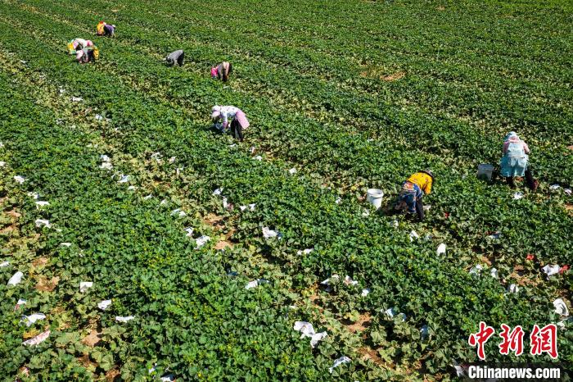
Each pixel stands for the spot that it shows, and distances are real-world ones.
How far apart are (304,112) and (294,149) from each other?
338 centimetres

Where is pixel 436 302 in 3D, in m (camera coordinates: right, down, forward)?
(2.41, 1.79, 6.65)

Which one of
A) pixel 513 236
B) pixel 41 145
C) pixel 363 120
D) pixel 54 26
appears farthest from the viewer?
pixel 54 26

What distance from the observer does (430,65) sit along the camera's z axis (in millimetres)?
19891

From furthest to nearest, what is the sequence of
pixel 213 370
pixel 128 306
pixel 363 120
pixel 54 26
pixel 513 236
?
pixel 54 26
pixel 363 120
pixel 513 236
pixel 128 306
pixel 213 370

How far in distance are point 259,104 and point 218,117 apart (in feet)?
9.10

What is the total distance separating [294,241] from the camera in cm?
827

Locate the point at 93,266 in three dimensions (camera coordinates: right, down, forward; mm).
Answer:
(-3455, 1357, 7430)

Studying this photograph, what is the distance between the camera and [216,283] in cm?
686

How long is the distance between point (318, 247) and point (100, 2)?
1586 inches

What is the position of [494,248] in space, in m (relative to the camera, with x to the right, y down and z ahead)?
(4.24, 1.17, 8.44)

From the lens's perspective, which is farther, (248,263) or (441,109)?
(441,109)

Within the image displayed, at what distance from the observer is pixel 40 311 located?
680cm

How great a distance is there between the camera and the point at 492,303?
6590 mm

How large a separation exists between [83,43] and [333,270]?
19.4 m

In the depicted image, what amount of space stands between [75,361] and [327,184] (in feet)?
21.8

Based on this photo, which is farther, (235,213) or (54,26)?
(54,26)

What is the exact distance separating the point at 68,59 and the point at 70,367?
62.1 feet

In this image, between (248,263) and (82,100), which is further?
(82,100)

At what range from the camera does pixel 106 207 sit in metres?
9.00

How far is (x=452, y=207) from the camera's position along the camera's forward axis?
923 cm

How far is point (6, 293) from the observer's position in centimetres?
695

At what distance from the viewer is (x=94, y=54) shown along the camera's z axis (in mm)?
20469
